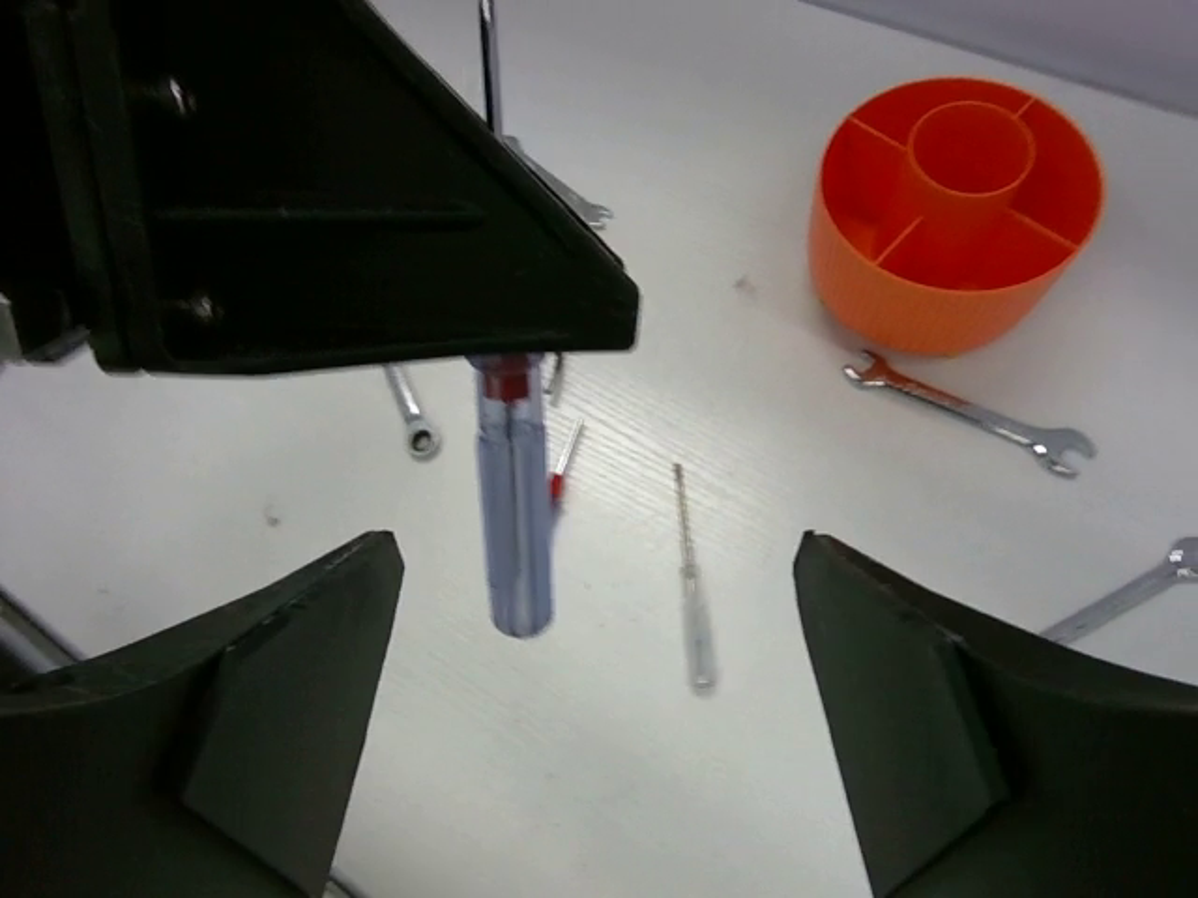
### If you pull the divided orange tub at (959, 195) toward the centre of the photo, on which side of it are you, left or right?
left

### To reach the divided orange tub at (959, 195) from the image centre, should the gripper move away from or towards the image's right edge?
towards

